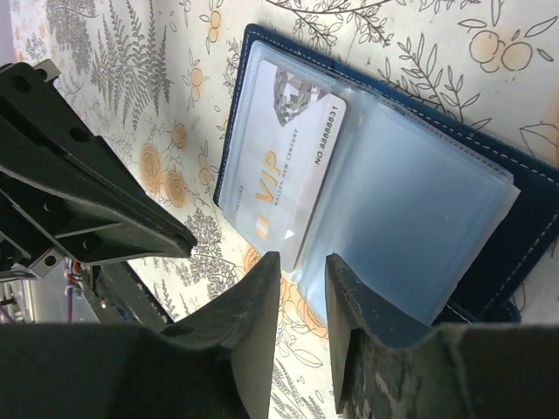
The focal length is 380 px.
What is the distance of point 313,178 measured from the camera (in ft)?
0.513

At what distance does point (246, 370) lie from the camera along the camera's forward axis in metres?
0.071

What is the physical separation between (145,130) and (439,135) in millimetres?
242

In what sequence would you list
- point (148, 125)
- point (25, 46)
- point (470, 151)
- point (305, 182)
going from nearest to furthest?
point (470, 151) < point (305, 182) < point (148, 125) < point (25, 46)

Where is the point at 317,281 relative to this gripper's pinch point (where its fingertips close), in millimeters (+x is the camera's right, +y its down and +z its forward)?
(8, 11, 15)

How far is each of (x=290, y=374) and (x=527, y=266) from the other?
145 mm

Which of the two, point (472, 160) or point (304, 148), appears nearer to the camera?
point (472, 160)

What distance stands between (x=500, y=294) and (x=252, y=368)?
0.084 meters

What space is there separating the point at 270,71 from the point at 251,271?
9.3 cm

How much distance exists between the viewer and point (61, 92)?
44.4cm

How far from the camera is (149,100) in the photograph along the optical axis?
286 millimetres

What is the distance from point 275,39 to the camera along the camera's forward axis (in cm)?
17.6

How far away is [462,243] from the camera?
109 mm

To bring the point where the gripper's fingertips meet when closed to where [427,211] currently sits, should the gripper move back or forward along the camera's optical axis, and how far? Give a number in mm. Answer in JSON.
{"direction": "back", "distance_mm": 32}

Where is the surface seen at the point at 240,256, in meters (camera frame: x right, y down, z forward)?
(-0.023, 0.028, 0.230)

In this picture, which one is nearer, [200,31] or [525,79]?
[525,79]

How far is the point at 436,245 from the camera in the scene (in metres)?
0.116

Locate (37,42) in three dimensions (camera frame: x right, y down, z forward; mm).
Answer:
(-298, -207, 486)

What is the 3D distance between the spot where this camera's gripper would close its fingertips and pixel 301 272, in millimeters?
24

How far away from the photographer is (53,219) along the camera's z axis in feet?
0.683

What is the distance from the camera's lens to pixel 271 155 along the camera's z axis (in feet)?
0.573

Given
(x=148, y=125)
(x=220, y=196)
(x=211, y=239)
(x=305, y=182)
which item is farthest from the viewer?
(x=148, y=125)

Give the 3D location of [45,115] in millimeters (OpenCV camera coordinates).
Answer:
(-114, -46, 192)

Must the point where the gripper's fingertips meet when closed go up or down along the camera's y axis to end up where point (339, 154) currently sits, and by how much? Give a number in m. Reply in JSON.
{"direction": "up", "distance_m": 0.041}

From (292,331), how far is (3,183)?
0.531 feet

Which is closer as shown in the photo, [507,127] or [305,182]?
[507,127]

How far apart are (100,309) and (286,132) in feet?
1.284
